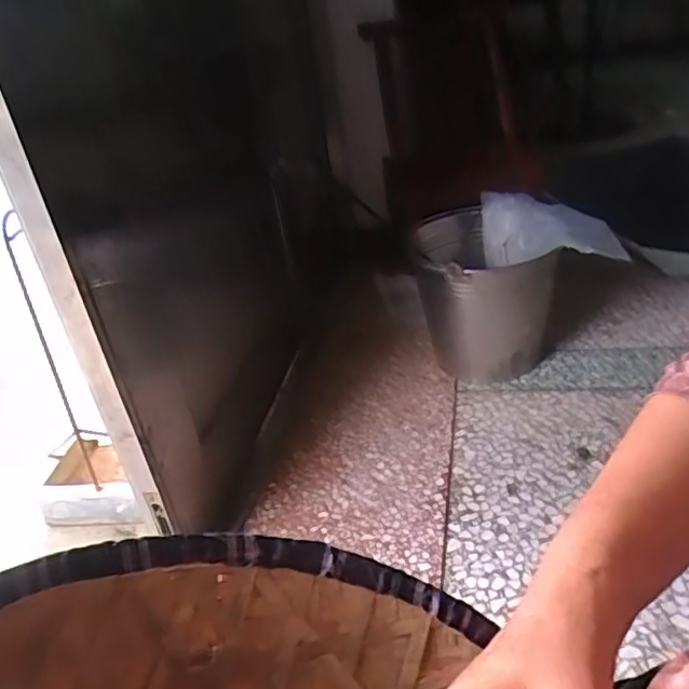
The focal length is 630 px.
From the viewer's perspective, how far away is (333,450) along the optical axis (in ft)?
3.989

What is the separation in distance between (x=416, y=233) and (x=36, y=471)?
114.3cm

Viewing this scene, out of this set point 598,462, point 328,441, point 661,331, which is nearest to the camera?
point 598,462

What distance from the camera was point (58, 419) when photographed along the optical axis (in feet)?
5.096

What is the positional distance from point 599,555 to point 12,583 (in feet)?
0.898

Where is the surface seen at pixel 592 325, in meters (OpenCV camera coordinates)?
(0.572, -0.044, 1.451)

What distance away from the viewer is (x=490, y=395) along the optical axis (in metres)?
1.298

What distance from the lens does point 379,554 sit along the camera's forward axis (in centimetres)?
99.3

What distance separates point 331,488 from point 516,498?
322 mm

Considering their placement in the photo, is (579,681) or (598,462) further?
(598,462)

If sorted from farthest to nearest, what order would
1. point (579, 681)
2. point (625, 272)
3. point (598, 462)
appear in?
1. point (625, 272)
2. point (598, 462)
3. point (579, 681)

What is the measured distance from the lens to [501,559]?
951 mm

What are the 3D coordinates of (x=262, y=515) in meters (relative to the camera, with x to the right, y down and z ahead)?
(-0.142, 0.298, 1.096)

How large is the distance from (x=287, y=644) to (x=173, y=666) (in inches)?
2.54

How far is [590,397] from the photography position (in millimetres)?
1255

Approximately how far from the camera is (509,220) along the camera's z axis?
136.1 centimetres

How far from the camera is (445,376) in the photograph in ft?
4.519

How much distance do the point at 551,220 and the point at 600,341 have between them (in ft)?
1.079

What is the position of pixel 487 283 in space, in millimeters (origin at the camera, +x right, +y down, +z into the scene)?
(261, -111, 1147)

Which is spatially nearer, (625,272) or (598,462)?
(598,462)

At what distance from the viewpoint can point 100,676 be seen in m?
0.325

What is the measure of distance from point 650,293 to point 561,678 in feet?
4.910
